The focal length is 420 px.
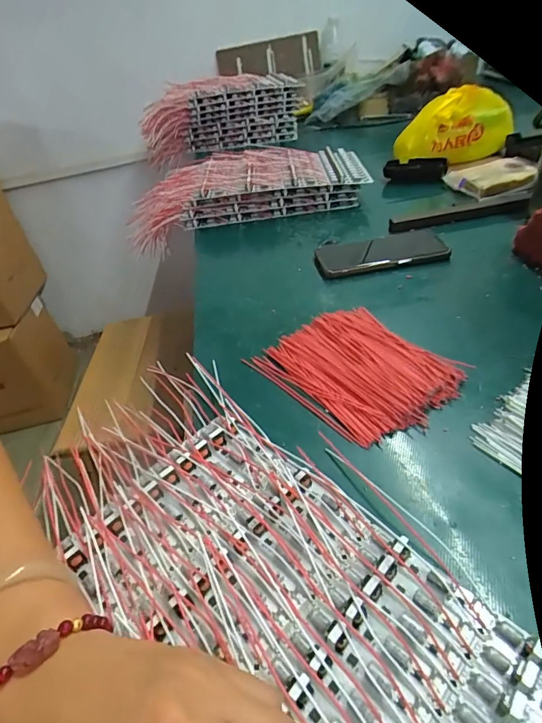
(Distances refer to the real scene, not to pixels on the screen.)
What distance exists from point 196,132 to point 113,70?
381 millimetres

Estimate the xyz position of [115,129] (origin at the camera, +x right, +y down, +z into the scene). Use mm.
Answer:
(-475, -710, 1287)

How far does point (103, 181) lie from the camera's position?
4.113 ft

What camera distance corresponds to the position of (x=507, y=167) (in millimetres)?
627

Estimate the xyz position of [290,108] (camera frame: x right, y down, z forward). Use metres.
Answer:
(0.049, -0.636, 1.056)

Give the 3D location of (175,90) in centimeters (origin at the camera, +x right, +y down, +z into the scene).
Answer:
(-23.1, -65.7, 102.0)

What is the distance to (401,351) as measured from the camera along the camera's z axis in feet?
1.228

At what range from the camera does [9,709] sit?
0.532 ft

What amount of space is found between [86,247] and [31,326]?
31.3 centimetres

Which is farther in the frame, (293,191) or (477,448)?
(293,191)

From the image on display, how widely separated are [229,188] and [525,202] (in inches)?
17.03

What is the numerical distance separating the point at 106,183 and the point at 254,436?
46.80 inches

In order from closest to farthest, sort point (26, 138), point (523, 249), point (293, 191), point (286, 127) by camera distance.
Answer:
point (523, 249) → point (293, 191) → point (286, 127) → point (26, 138)

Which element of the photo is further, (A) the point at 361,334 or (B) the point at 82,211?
(B) the point at 82,211

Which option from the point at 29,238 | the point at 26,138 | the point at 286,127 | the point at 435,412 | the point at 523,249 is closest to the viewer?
the point at 435,412

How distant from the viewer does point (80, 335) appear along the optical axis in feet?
5.495

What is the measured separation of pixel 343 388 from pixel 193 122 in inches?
38.24

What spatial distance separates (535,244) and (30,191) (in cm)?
138.1

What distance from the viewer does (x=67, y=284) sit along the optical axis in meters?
1.510

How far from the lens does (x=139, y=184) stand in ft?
4.001

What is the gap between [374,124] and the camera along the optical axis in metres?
0.980

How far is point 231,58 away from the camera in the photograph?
1129mm

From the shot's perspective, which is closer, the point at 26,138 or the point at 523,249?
the point at 523,249
